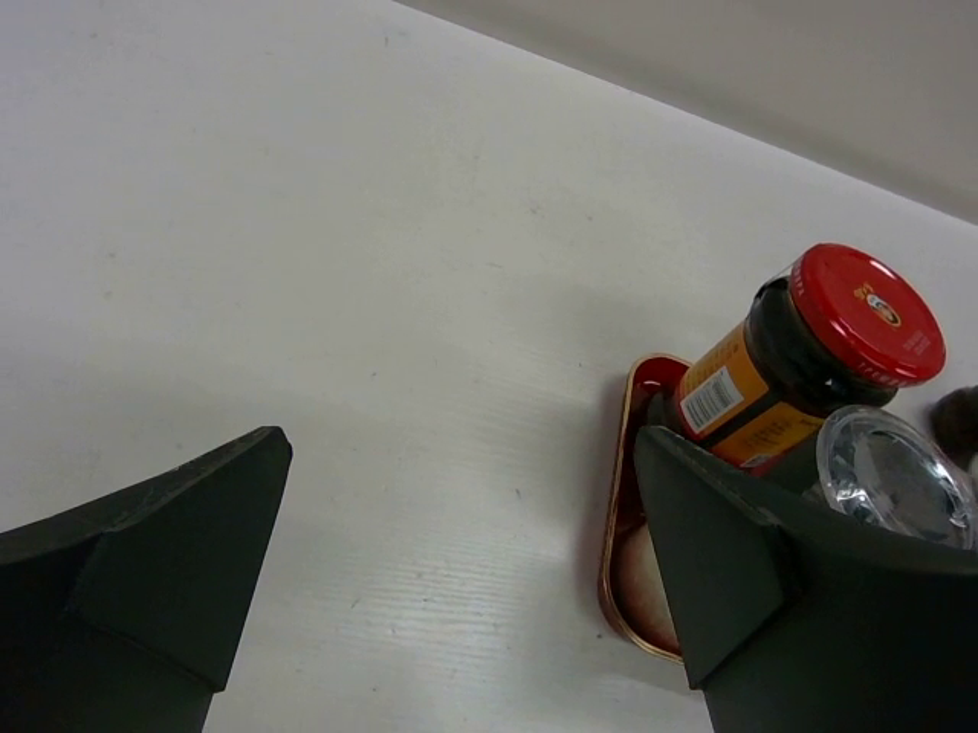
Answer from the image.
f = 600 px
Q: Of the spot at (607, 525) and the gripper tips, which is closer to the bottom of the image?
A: the spot at (607, 525)
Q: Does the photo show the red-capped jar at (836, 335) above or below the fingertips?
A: above
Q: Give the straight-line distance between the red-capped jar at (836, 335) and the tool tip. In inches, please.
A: ~6.0 in
